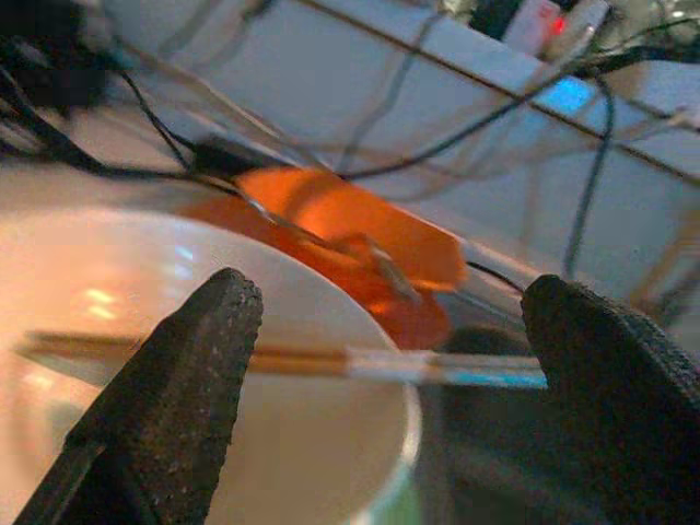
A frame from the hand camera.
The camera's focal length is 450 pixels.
(1) Which one is closer to the lens, the spot at pixel <327, 114> or the utensil at <328, 360>, in this image?
Solution: The utensil at <328, 360>.
(2) Give me the depth of the spot at pixel <513, 292>.
Solution: Approximately 516 mm.
(3) how far away is the spot at pixel <520, 77> from the camera in this shot
Solution: About 423 mm.
(4) Calculate the distance from the spot at pixel <520, 77> to the spot at pixel <513, 292>.
Solution: About 234 mm, straight-line.
(5) More than 400 mm between the camera and the spot at pixel <233, 143>?
Solution: yep
(6) what depth is the spot at pixel <234, 416> at
Solution: 83 mm from the camera.
(7) Quick one: depth of the spot at pixel <19, 433>?
Solution: The camera is 150 mm from the spot at pixel <19, 433>.
(8) Checking: how far is the spot at pixel <524, 171> from my camera right now?
Solution: 470 mm, roughly.
